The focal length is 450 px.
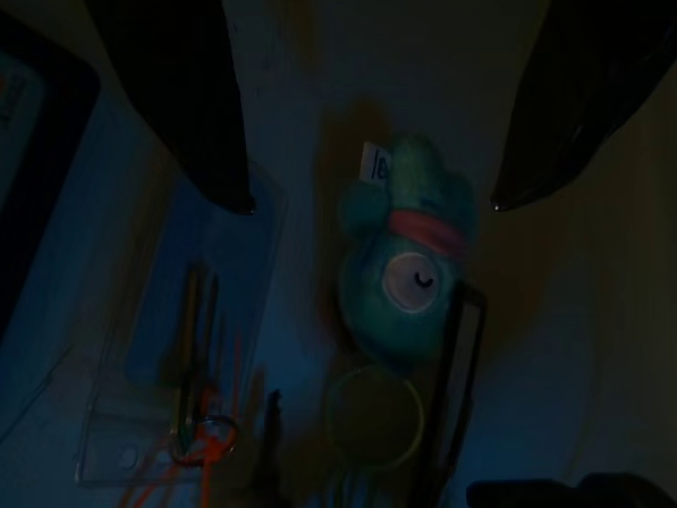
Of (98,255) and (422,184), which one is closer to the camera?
(98,255)

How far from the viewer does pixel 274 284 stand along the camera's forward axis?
7.24 inches

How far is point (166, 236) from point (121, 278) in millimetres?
20

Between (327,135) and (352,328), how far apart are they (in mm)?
90

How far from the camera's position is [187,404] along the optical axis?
149mm

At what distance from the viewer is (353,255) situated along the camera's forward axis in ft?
0.588

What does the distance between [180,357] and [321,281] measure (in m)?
0.070

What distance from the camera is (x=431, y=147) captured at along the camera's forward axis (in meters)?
0.191

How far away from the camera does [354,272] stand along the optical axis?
17.7 cm

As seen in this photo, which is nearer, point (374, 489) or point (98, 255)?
point (98, 255)

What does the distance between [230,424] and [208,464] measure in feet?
0.048

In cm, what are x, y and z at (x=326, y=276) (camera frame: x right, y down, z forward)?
(-0.6, 1.0, 20.0)

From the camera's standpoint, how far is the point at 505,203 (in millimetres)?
100

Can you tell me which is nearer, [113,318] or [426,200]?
[113,318]

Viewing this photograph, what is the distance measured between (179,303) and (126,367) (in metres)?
0.026

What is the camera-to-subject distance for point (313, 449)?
0.185 metres

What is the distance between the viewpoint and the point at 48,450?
12.4 cm

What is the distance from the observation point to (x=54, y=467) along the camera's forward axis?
0.125 metres

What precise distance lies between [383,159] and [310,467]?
129mm

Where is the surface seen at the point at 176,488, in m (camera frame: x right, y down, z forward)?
(-0.053, 0.077, 0.145)

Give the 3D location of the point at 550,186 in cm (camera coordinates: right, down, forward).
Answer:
(4.1, -1.3, 8.8)
